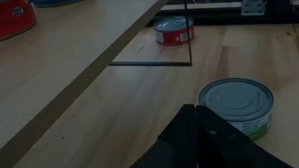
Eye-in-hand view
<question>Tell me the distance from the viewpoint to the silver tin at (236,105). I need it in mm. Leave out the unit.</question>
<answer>292</answer>
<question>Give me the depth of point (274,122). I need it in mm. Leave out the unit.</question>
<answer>299</answer>
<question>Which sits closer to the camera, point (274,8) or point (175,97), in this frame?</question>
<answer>point (175,97)</answer>
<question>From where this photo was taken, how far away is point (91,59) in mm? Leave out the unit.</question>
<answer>176</answer>
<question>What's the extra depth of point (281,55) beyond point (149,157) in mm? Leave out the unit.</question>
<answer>365</answer>
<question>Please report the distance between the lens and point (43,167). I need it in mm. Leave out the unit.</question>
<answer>303</answer>
